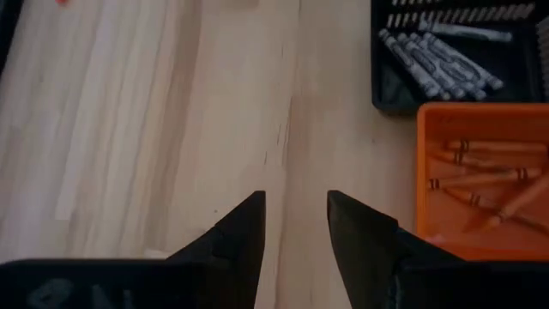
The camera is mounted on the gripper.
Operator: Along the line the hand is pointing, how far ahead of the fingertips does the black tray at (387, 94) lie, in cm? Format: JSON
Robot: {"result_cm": 16.5}
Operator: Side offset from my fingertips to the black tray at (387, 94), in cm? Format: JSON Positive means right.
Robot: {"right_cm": 9.2}
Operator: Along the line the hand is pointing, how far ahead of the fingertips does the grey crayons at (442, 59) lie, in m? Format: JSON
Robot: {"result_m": 0.166}
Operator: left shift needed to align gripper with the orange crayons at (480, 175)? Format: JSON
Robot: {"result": false}
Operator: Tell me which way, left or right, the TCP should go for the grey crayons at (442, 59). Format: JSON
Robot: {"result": "right"}
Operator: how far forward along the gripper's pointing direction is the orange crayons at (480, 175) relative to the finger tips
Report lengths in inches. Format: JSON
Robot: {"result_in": 4.5}
